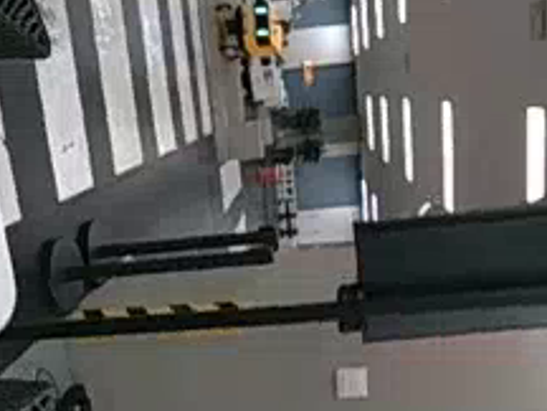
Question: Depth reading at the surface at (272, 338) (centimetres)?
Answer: approx. 221 cm

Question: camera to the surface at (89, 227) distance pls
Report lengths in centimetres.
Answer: approx. 255 cm

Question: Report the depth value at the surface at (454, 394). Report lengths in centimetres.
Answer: approx. 220 cm

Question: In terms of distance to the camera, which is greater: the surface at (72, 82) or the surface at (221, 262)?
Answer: the surface at (72, 82)

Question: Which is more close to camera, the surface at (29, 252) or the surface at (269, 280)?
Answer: the surface at (29, 252)

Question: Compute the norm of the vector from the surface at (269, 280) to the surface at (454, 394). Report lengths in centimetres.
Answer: approx. 92 cm

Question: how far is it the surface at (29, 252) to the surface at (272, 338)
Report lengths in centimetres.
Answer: approx. 100 cm

